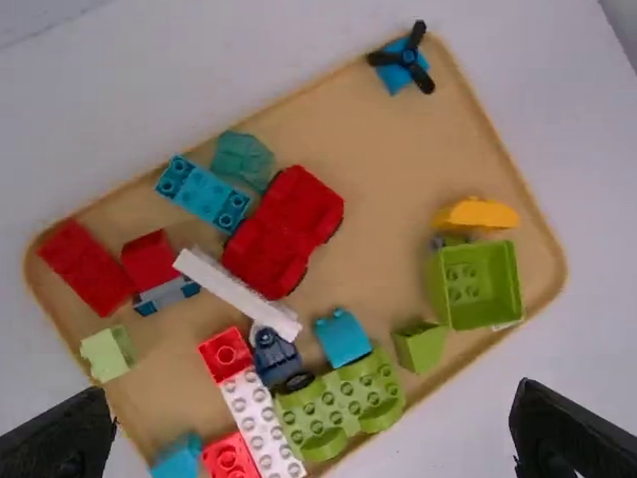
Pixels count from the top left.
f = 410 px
If the arm must grab whichever item is horizontally nearer the left edge of the image, which does it take, the black propeller or the white long block at (235, 292)?
The white long block.
If I exchange the positions of the red car and the green open box block at (477, 284), which way does the red car travel in this photo, right or left?
Right.
Does moving the white long block at (235, 292) leftward, as the camera sees it, eat into the gap between it and the black propeller?
No.
A caption banner slides in from one edge of the photo. From which edge, bottom or top, must it come to cover the white long block at (235, 292) before the black propeller?
Bottom.
Going by the picture, should the green open box block at (477, 284) be shifted left or right to make it less off-centre?
Left.
Would the yellow rounded block at (477, 215) survive a crop that discards everything to the left of the gripper?
Yes.
